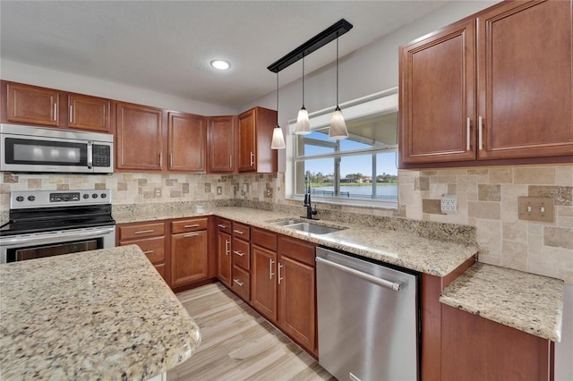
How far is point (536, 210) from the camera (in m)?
1.33
